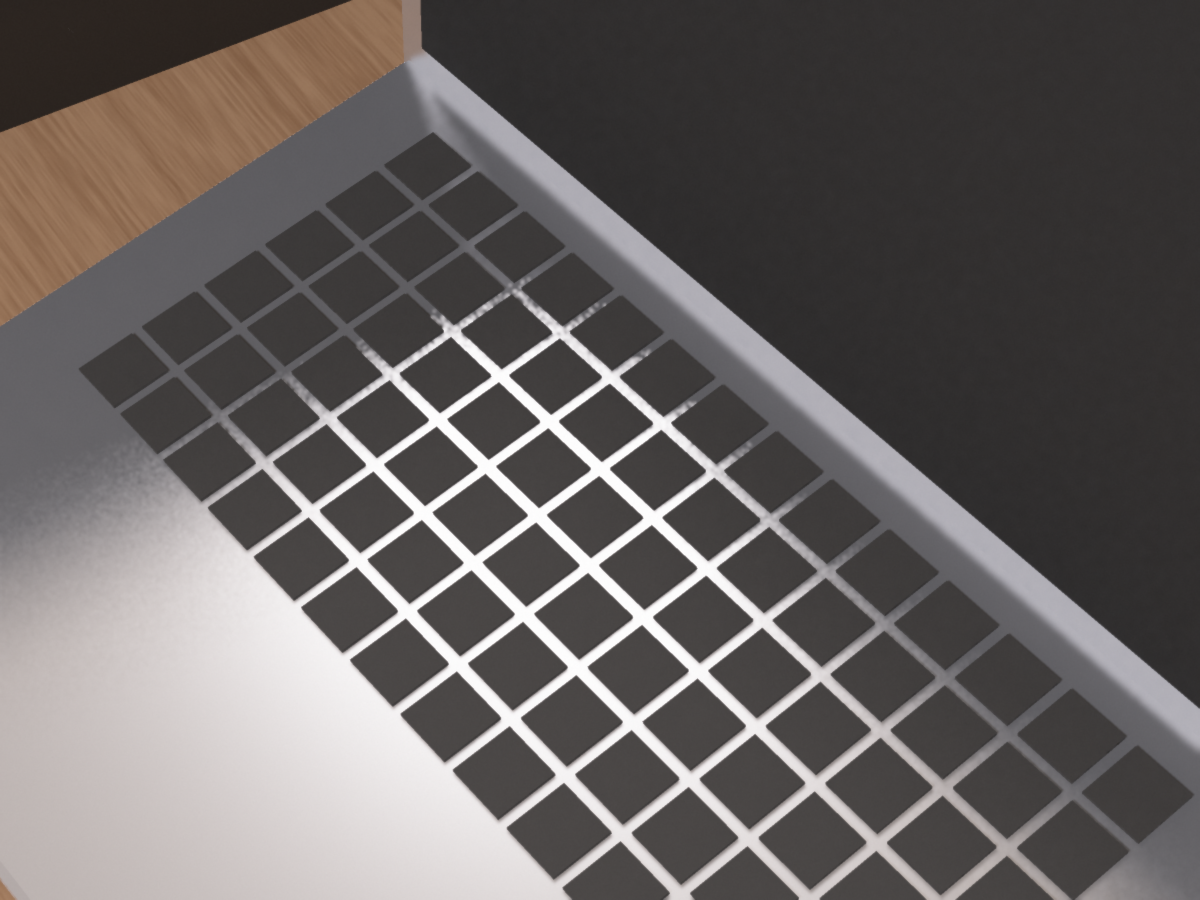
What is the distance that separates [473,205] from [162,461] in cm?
10.4

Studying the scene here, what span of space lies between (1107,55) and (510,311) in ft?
0.667

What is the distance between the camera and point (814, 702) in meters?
0.562

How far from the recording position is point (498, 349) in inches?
24.71

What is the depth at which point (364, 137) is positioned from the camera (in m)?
0.675

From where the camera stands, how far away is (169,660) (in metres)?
0.586

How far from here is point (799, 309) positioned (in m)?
0.593

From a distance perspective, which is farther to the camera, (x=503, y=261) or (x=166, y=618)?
(x=503, y=261)

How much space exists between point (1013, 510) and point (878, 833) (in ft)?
0.252

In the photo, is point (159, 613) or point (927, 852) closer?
point (927, 852)

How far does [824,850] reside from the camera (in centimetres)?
54.1

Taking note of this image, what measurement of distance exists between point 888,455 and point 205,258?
184 millimetres

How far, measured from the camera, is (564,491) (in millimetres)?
602

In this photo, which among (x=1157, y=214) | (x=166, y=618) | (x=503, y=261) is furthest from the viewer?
(x=503, y=261)

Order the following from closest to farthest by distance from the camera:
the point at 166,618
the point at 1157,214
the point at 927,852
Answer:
1. the point at 1157,214
2. the point at 927,852
3. the point at 166,618

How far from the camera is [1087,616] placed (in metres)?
0.560

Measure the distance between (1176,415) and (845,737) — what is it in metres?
0.105

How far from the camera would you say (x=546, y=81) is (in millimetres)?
636

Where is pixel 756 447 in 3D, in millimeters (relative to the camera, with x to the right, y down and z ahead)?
(36, -1, 603)

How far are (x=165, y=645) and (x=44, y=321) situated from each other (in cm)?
10.6

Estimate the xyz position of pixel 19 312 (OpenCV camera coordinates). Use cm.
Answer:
(-15.0, -3.5, 66.8)

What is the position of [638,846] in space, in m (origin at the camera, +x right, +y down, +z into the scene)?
(0.008, 0.084, 0.547)

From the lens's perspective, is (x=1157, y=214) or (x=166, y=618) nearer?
(x=1157, y=214)
